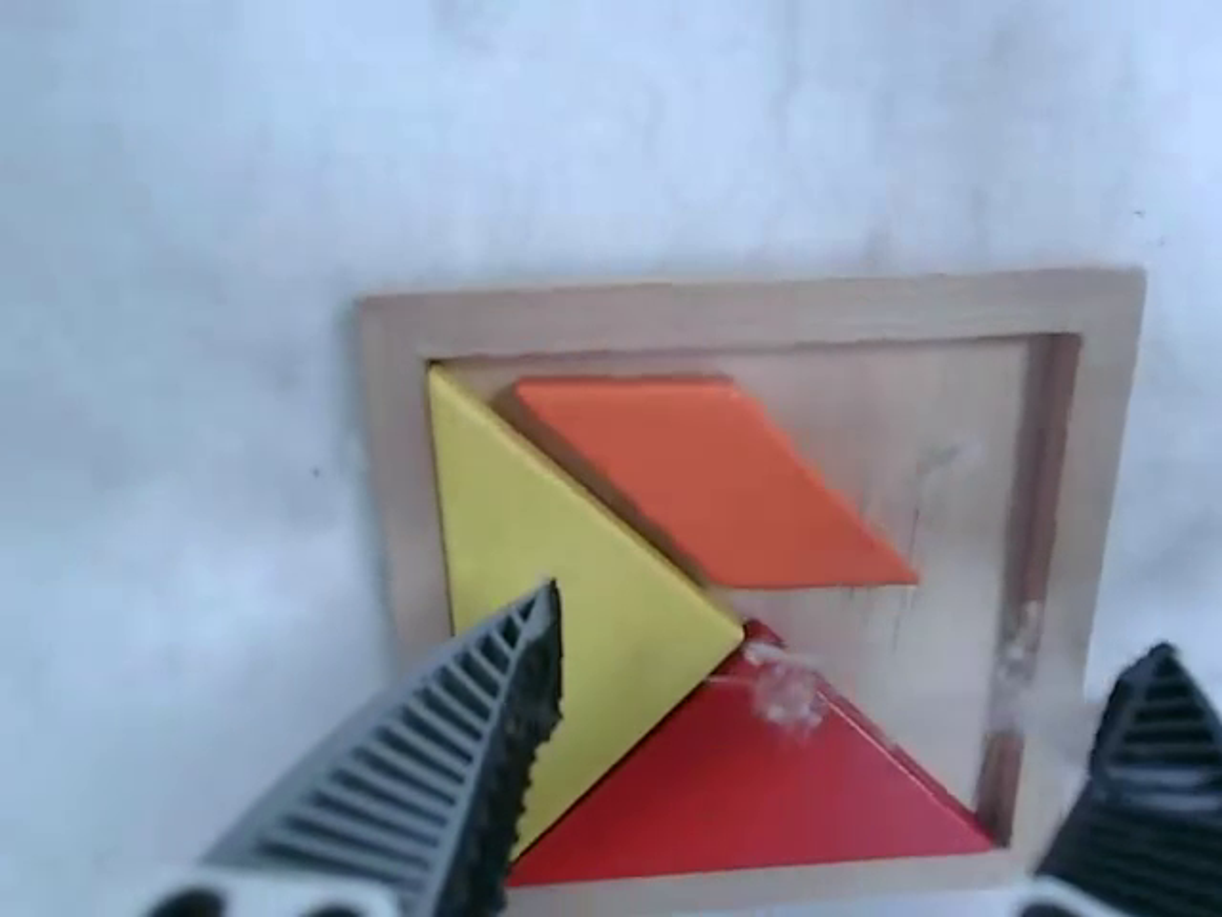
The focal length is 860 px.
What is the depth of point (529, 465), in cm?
13.7
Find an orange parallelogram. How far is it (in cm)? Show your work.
Location: (716, 480)
Endpoints: (663, 545), (769, 417)
Size in pixels = √((769 - 663)² + (545 - 417)²) = 166 px
Actual size ≈ 2.8 cm
Distance = focal length · actual size / size in pixels = 860 · 2.8 / 166 = 14.5 cm
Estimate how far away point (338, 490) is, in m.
0.143
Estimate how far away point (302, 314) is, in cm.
13.4
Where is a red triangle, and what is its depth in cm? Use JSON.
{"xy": [764, 784], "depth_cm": 15.9}
